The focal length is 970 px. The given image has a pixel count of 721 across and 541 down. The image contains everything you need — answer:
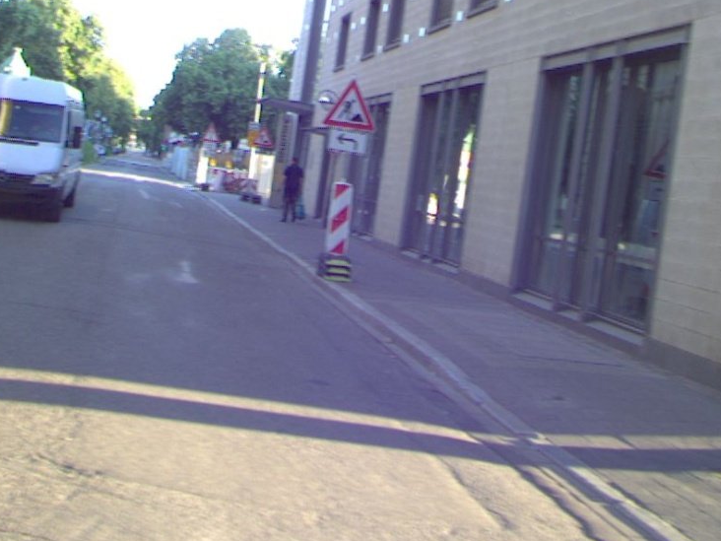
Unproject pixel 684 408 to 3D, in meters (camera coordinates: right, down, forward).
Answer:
(2.62, 1.06, 8.22)

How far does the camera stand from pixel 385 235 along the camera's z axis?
69.1 ft

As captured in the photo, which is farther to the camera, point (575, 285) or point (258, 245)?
point (258, 245)

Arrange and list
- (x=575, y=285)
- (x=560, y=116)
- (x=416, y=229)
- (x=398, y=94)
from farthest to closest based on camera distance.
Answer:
1. (x=398, y=94)
2. (x=416, y=229)
3. (x=560, y=116)
4. (x=575, y=285)

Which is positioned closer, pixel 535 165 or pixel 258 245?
pixel 535 165

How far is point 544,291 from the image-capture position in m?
13.6

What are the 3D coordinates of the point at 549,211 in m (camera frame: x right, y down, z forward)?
(2.65, -0.83, 13.91)

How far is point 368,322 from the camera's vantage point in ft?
37.8

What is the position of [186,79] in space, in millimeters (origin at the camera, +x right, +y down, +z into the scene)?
(-14085, -14906, 77085)

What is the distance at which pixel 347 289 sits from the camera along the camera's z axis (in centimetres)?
1380

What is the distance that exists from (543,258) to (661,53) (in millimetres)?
3814

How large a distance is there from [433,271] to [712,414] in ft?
31.5

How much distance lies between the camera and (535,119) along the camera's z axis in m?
13.9

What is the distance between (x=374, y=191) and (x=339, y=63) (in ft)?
22.4

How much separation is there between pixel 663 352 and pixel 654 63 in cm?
329

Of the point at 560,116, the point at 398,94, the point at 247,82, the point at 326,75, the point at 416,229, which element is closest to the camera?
the point at 560,116

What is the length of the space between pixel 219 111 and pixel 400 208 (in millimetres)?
57042

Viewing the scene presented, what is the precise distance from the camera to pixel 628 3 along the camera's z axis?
11528mm

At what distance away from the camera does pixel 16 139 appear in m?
16.3

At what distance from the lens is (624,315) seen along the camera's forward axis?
1255 cm

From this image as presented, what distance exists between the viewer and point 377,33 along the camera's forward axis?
2522 centimetres

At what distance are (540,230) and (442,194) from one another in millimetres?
3928

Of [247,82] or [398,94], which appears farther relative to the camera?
[247,82]
